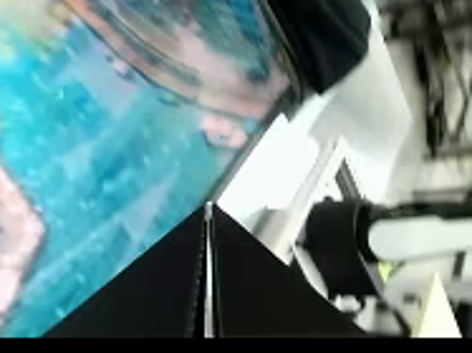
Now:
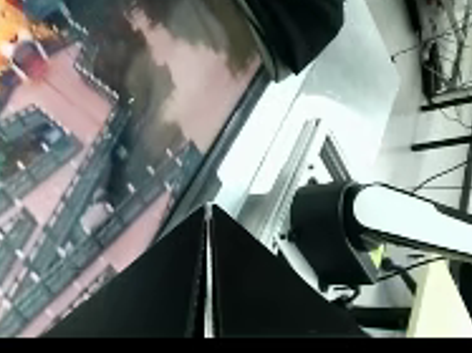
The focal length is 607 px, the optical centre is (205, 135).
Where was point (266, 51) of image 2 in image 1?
[293, 71]
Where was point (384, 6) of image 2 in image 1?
[397, 55]
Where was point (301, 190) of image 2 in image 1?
[318, 204]
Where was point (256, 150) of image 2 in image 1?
[278, 163]
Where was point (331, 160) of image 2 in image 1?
[346, 185]
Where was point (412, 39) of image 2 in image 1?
[420, 90]
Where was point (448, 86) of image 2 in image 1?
[451, 141]
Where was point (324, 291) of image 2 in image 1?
[332, 299]
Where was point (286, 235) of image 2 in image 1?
[301, 245]
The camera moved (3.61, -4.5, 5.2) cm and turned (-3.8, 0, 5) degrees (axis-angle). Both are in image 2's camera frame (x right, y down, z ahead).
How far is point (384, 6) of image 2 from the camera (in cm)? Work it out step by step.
Match in image 1: (397, 55)
Lens distortion: small
Corrected for the turn = (397, 55) rotated by (3.8, 0, -5) degrees = (390, -3)
Parallax in y = -3 - 6 = -9 px, too small to triangulate
Depth by eye ≈ 317.0 cm
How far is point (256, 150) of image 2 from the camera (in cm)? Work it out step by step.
Match in image 1: (278, 163)
Lens distortion: small
Corrected for the turn = (278, 163) rotated by (3.8, 0, -5) degrees = (278, 116)
Parallax in y = 116 - 150 = -34 px
Pixels from centre = 116 - 135 = -19 px
Depth = (focal length * move down - pixels from centre * move ahead) / parallax = (607 * (-4.5) - (-19) * 5.2) / (-34) = (-2731.5 - (-98.8)) / (-34) = -2632.7 / (-34) = 77.4 cm
